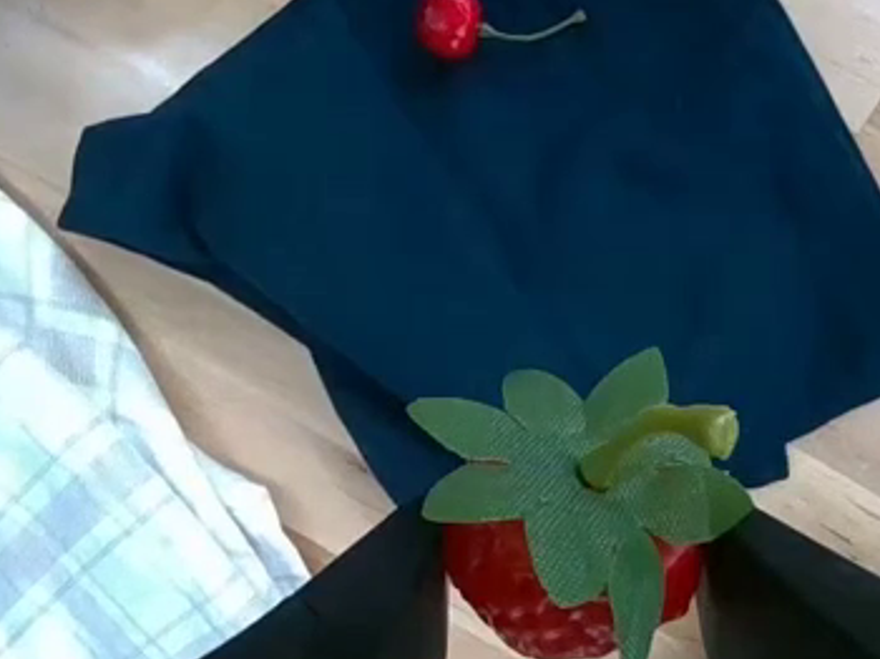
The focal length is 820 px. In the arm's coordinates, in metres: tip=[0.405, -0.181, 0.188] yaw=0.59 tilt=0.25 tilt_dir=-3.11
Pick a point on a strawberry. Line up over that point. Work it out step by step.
Strawberry: at (584, 501)
Spot straight below the gripper: (583, 522)
Gap right in the picture: about 0.001 m
Gap up in the picture: about 0.009 m
Picture right, in the arm's axes = (cos(yaw), sin(yaw)) = (cos(0.59), sin(0.59)) = (0.831, 0.556)
Picture up, in the arm's axes = (-sin(yaw), cos(yaw)) = (-0.556, 0.831)
Move = gap right * picture right + gap up * picture up = 0.001 * (0.831, 0.556) + 0.009 * (-0.556, 0.831) = (-0.004, 0.008) m
New position = tip + move = (0.405, -0.181) + (-0.004, 0.008) = (0.401, -0.173) m
Distance to move = sqrt((-0.004)^2 + 0.008^2) = 0.009 m
Already lined up (within 0.02 m)? 0.009 < 0.02, so yes
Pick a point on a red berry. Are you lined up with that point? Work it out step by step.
Red berry: at (451, 8)
Spot straight below the gripper: (583, 522)
Gap right in the picture: about -0.064 m
Gap up in the picture: about 0.100 m
Picture right, in the arm's axes = (cos(yaw), sin(yaw)) = (cos(0.59), sin(0.59)) = (0.831, 0.556)
Picture up, in the arm's axes = (-sin(yaw), cos(yaw)) = (-0.556, 0.831)
Move = gap right * picture right + gap up * picture up = -0.064 * (0.831, 0.556) + 0.100 * (-0.556, 0.831) = (-0.109, 0.048) m
New position = tip + move = (0.405, -0.181) + (-0.109, 0.048) = (0.296, -0.133) m
Distance to move = sqrt((-0.109)^2 + 0.048^2) = 0.119 m
Lined up (within 0.02 m)? 0.119 >= 0.02, so no
